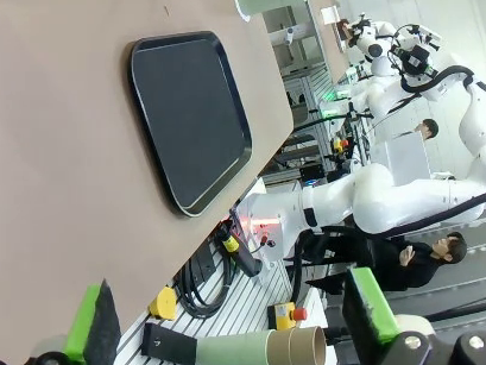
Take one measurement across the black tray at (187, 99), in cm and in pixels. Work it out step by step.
True span ≈ 26.1 cm
Edges: (166, 36), (218, 192)
Span in the image = √((218 - 166)² + (192 - 36)²) = 164 px
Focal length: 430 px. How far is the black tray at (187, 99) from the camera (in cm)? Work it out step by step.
Depth = focal length × true span / span in the image = 430 × 26.1 / 164 = 68.4 cm
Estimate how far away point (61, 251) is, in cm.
38.2
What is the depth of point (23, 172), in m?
0.36
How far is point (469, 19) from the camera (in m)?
4.53
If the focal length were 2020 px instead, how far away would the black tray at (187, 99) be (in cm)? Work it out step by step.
Depth = focal length × true span / span in the image = 2020 × 26.1 / 164 = 321.5 cm
